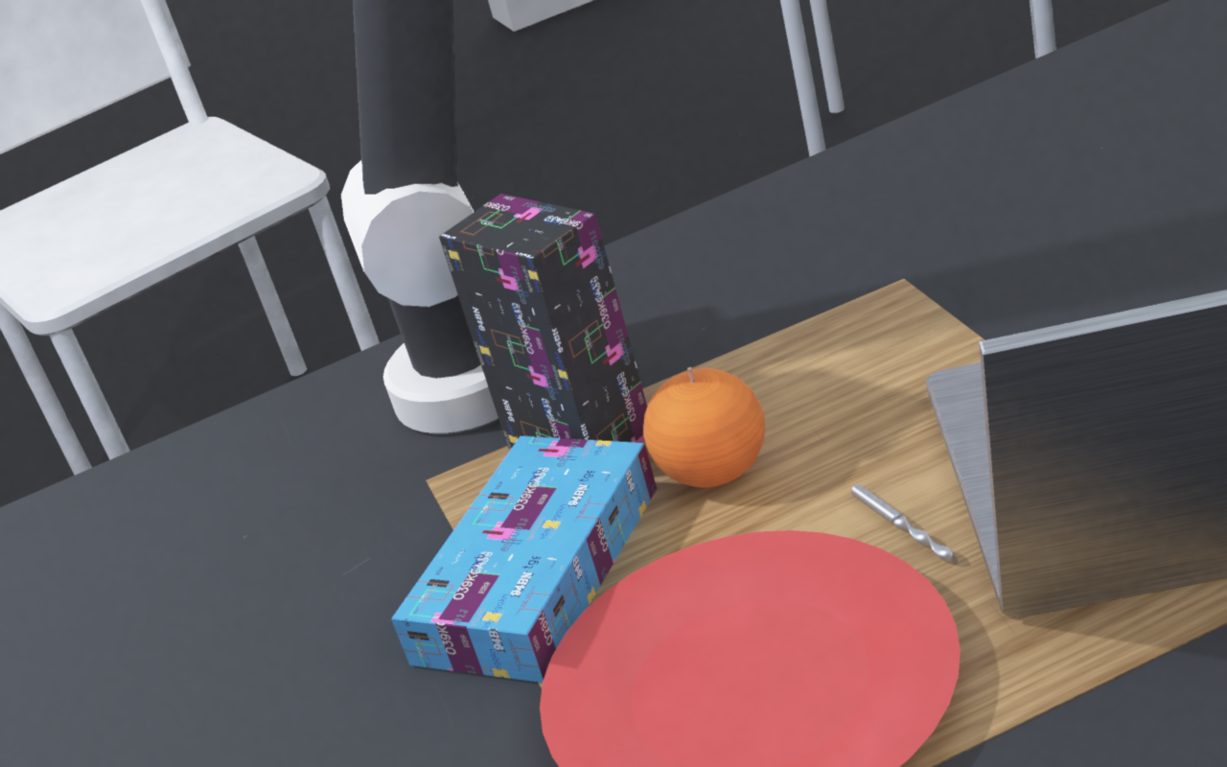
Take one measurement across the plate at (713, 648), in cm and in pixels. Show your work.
True size ≈ 22.2 cm
Edge pixels: (557, 648), (960, 648)
Size in pixels = 960 - 557 = 403 px
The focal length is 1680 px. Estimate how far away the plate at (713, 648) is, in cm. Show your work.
Depth = focal length * true size / size in pixels = 1680 * 22.2 / 403 = 92.5 cm
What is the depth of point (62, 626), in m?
1.097
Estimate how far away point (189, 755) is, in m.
0.962
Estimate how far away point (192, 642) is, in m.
1.050
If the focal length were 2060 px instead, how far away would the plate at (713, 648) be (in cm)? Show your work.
Depth = focal length * true size / size in pixels = 2060 * 22.2 / 403 = 113.5 cm
